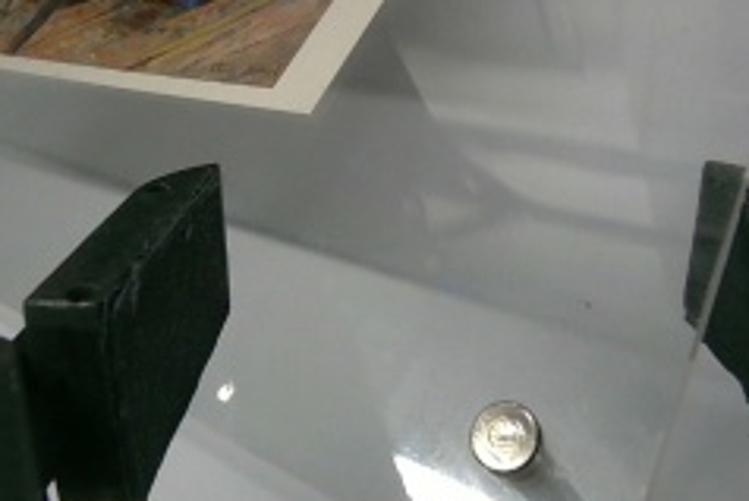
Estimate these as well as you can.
- If someone looks at this photo as it is, which side, left or right, should they search for the stud?
= right
- Suppose the photo fades out column by column, beginning on the right. Is the plate near (x=555, y=74) gone before the middle of the picture?
= yes
- Moving sideways at a steady speed, the stud would exit the picture quickest by heading which way, left or right?
= right
